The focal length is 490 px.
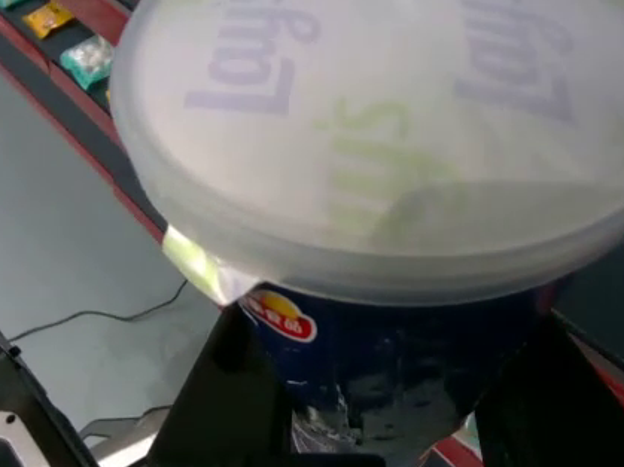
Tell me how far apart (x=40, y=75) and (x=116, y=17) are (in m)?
1.242

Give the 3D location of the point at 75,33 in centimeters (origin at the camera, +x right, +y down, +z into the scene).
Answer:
(-51.7, -43.9, 110.3)

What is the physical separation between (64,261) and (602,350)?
4.649 feet

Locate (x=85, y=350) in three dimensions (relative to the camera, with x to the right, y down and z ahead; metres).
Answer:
(-0.587, 0.305, 1.292)

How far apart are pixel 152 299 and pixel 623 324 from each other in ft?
3.965

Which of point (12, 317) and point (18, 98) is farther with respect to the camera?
point (18, 98)

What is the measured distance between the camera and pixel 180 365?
1234mm

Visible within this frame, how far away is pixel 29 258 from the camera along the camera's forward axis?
4.620ft

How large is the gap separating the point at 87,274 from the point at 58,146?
453 millimetres

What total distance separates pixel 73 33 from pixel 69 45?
0.033 meters

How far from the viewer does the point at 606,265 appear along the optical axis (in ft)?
0.925

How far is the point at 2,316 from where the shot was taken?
4.425 ft

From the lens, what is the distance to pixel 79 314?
1.326 metres

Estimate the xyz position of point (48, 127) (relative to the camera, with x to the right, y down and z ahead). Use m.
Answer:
(-0.830, -0.335, 1.587)

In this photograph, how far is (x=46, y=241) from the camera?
1.424m

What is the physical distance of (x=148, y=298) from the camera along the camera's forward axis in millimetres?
1315

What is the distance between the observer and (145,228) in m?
1.350

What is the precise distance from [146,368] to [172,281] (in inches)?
8.99

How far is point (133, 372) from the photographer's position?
49.12 inches
